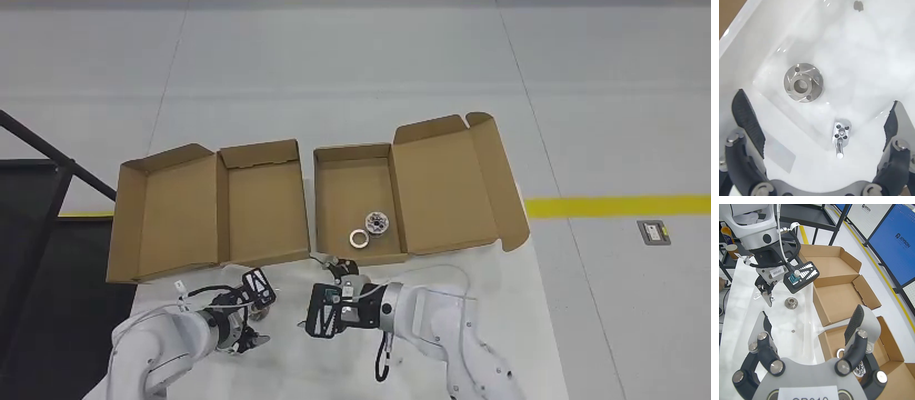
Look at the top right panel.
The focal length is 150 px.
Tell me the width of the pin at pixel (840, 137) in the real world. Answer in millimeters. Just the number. 26
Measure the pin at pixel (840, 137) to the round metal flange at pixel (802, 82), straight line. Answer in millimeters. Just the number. 102
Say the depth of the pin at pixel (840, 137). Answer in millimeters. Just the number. 232
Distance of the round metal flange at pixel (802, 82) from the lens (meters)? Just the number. 0.206
